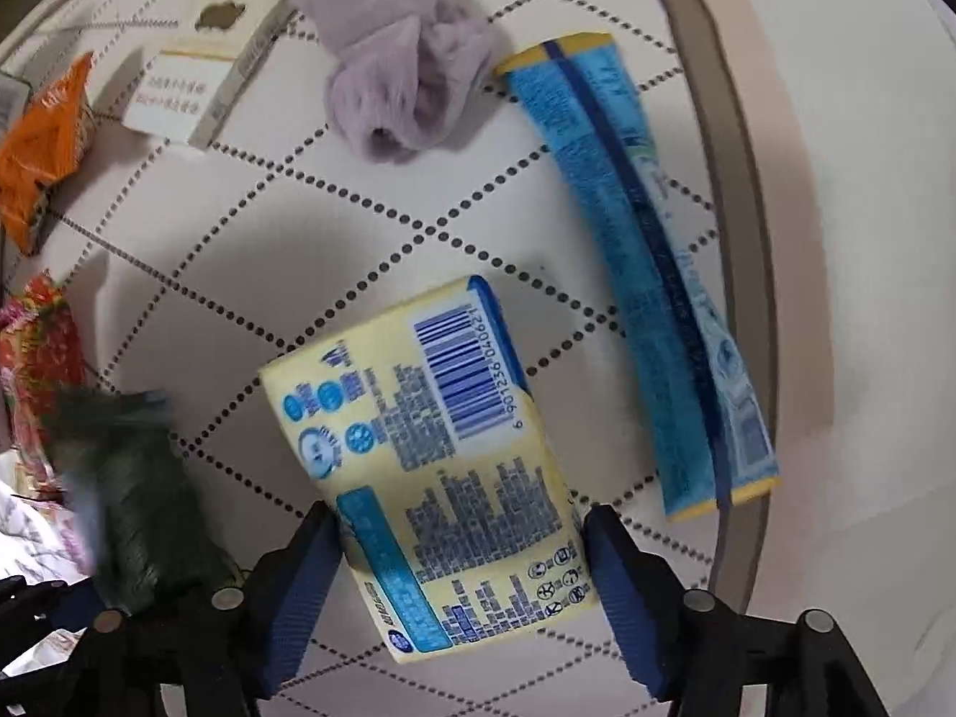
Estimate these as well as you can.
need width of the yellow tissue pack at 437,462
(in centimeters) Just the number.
5.4

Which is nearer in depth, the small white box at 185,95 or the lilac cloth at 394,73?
lilac cloth

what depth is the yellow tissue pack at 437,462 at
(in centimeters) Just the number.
10.1

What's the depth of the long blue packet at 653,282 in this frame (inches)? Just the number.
4.4

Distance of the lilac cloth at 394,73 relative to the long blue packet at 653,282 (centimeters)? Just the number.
9.3

